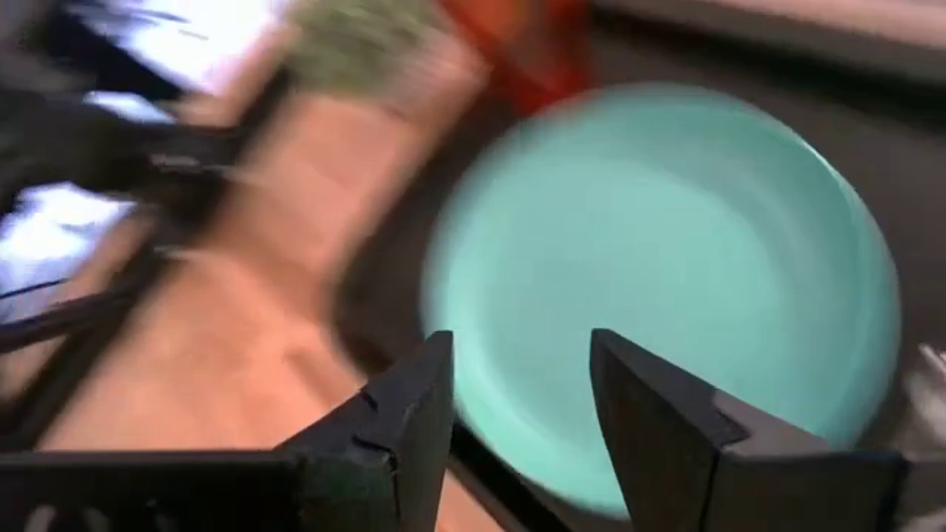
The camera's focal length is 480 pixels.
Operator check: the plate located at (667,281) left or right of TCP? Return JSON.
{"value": "right"}
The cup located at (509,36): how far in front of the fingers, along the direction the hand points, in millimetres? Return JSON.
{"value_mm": 257}
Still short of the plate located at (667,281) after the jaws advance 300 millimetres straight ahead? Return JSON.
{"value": false}
